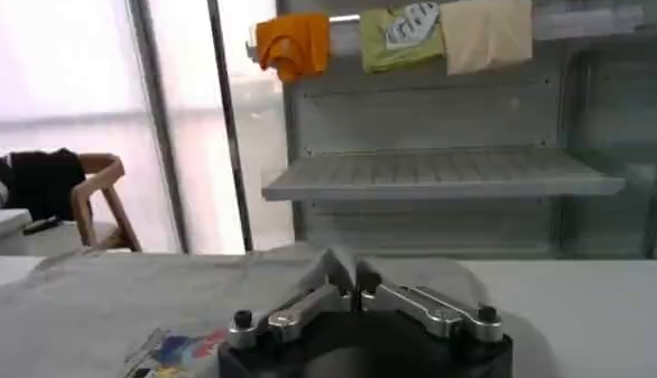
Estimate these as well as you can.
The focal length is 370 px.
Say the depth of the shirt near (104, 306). 39.1 cm
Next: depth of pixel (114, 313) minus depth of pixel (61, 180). -124.0 cm
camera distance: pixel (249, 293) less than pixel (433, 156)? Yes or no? yes
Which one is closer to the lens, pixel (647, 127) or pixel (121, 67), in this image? pixel (647, 127)
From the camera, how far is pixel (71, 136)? 188.2 cm
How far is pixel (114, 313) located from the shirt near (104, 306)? 2.3 cm
